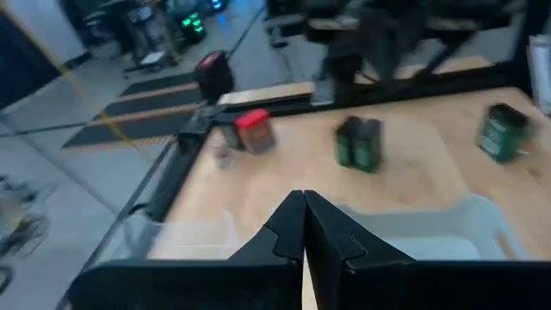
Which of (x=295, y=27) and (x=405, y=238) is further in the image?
(x=295, y=27)

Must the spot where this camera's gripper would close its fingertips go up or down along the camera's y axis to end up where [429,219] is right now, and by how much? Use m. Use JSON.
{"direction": "down", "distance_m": 0.062}

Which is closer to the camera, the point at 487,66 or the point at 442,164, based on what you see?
the point at 442,164

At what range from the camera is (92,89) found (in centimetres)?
406.3

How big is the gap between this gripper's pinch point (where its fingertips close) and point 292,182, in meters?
0.43

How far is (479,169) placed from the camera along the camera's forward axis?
45.5 cm

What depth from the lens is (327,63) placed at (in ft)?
2.08

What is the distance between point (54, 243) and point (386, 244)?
2356mm

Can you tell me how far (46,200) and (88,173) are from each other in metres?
0.35

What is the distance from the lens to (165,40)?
4.13m

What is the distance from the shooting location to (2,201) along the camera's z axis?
2349 mm

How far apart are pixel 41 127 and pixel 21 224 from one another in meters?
1.97

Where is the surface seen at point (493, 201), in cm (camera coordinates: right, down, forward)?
(31.8, 6.4, 40.6)

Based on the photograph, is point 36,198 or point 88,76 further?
point 88,76

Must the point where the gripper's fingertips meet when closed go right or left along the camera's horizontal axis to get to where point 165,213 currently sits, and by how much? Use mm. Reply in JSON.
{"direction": "left", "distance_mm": 229}

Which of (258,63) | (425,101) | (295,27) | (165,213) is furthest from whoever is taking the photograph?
(258,63)

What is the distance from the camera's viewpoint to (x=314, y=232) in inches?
3.41

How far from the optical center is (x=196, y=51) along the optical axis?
4285 millimetres

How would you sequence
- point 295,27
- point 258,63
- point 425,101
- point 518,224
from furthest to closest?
point 258,63, point 295,27, point 425,101, point 518,224

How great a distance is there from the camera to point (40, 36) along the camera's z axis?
424.2 centimetres

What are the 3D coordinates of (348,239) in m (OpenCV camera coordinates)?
(0.017, 0.020, 0.067)

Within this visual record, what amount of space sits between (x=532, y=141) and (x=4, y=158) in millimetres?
4251

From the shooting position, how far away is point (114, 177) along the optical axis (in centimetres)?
223.5

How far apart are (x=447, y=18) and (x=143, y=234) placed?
1.749ft

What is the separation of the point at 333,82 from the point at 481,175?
368 mm

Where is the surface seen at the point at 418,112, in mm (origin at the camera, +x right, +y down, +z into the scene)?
(307, -99, 605)

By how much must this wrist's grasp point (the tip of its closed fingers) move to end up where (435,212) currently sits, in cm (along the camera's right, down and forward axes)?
(19.3, 5.1, 24.8)
